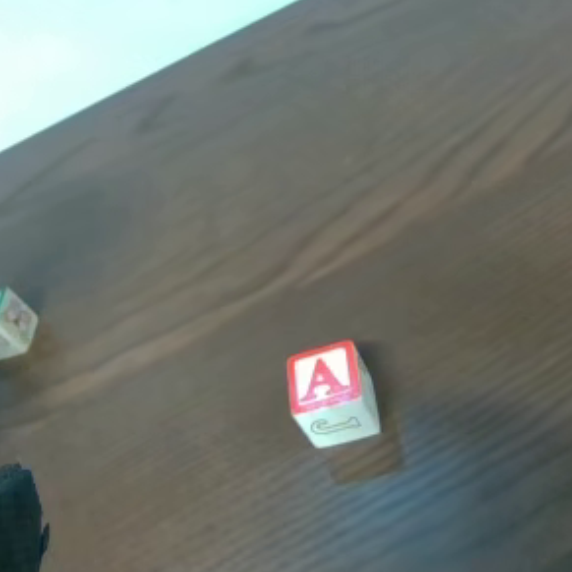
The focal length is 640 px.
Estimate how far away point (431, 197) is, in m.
0.357
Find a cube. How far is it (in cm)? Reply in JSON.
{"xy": [331, 382], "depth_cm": 25.9}
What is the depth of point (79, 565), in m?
0.273
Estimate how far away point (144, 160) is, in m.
0.485
